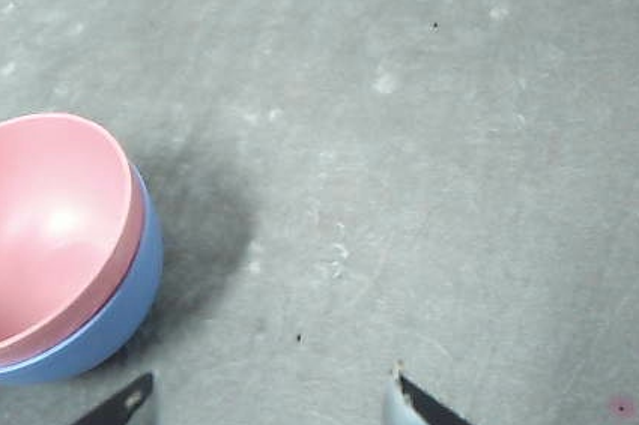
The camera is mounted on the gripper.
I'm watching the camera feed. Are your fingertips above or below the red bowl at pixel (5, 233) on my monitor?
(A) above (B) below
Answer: (B)
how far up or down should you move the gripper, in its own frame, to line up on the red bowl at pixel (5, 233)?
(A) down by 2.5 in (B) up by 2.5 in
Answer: (A)
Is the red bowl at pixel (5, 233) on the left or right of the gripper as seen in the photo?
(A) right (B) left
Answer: (B)
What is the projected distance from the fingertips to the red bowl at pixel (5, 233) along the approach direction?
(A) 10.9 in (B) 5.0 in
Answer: (A)
